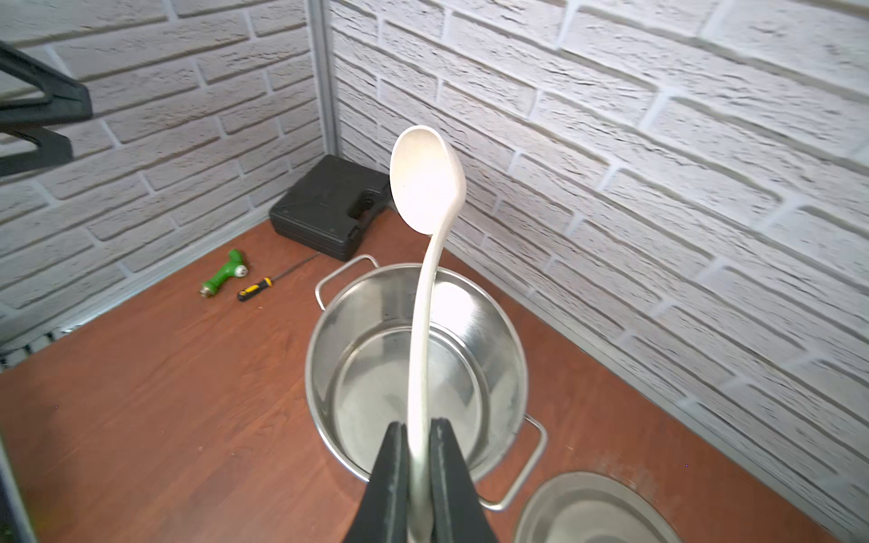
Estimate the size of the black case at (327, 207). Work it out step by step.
Physical span: about 23.3 cm
Edge pixels: (303, 244), (357, 164)
Span in pixels = sqrt((357 - 303)^2 + (244 - 164)^2) = 97 px
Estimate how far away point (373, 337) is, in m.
0.551
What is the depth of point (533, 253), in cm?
58.3
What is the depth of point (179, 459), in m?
0.425
